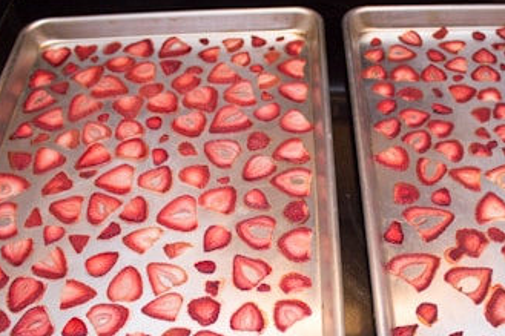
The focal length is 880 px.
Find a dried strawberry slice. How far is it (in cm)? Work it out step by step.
Position in the image: (470, 281)
Endpoints: (445, 273), (488, 287)
Span in the image = sqrt((488 - 445)^2 + (287 - 273)^2) = 45 px
Real span: about 3.7 cm
Depth = focal length * real span / span in the image = 880 * 3.7 / 45 = 72.4 cm
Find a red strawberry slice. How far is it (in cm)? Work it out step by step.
Position in the image: (415, 269)
Endpoints: (387, 264), (435, 272)
Span in the image = sqrt((435 - 387)^2 + (272 - 264)^2) = 49 px
Real span: about 3.9 cm
Depth = focal length * real span / span in the image = 880 * 3.9 / 49 = 70.0 cm
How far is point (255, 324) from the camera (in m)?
0.690
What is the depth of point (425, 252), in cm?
72.8
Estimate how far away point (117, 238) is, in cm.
74.1
